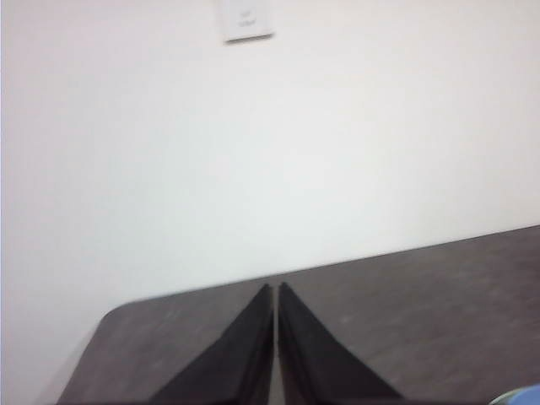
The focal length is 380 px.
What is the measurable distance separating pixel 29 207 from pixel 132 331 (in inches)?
11.38

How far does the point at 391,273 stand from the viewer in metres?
0.742

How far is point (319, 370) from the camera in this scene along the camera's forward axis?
0.074 meters

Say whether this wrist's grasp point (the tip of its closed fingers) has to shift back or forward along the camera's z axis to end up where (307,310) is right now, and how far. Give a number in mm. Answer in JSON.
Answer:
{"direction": "back", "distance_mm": 23}

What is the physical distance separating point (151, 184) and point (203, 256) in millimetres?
172

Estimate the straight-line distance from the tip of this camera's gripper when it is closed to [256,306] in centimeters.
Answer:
2.0

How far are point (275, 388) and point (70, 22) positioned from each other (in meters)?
0.650

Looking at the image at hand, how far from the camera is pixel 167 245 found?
0.743 meters

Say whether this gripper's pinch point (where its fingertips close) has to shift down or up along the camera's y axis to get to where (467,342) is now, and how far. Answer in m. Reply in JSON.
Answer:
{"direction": "down", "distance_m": 0.166}

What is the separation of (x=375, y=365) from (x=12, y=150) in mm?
683

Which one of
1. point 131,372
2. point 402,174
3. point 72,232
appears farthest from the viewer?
point 402,174

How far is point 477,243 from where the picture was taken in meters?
0.816

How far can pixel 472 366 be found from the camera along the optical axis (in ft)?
1.642

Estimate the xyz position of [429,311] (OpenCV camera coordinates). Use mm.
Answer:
(245, 175, 618)

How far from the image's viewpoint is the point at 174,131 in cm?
69.5

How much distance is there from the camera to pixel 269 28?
2.227ft

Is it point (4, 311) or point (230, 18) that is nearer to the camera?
point (230, 18)

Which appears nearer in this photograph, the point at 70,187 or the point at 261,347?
the point at 261,347

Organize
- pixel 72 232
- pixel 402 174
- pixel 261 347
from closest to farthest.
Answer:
pixel 261 347 → pixel 72 232 → pixel 402 174

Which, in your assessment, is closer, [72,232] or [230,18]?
[230,18]

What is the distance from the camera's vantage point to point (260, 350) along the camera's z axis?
89 mm

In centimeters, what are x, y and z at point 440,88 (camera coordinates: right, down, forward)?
(32.0, -22.4, 75.1)

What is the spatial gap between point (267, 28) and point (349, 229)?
1.370ft

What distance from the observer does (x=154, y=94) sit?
2.218 feet

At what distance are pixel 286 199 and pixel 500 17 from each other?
53.9 cm

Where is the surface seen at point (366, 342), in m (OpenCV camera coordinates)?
(0.134, 0.207, 0.571)

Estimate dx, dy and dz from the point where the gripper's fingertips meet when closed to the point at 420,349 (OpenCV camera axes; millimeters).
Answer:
(202, 177, 419)
